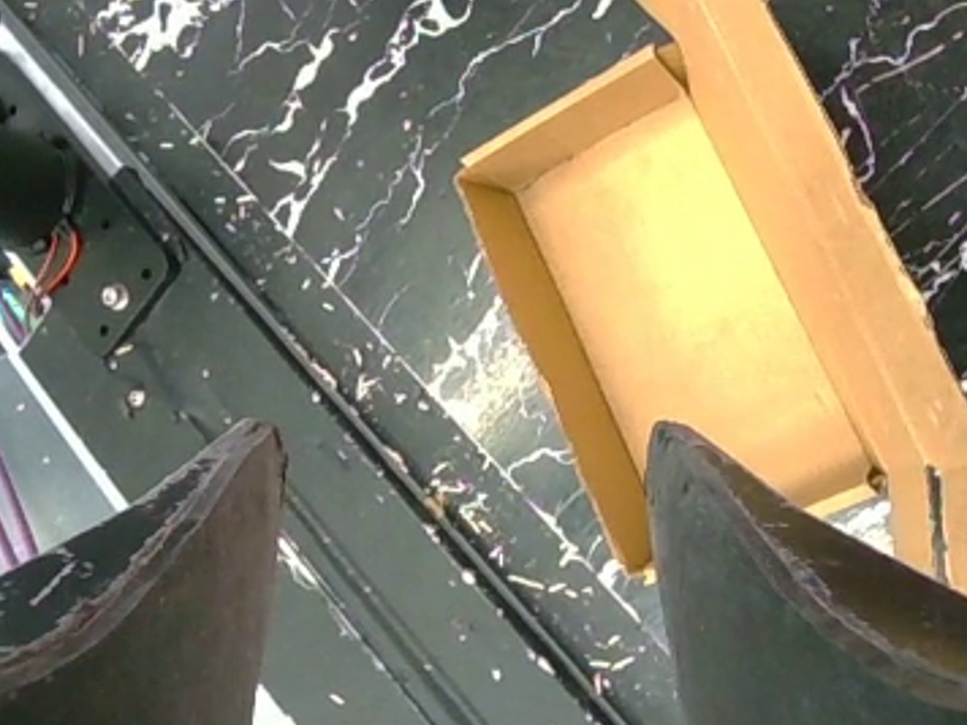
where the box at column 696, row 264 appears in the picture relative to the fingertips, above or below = above
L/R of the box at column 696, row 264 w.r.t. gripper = right
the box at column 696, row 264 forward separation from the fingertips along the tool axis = 0.22 m
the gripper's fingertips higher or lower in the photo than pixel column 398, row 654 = higher
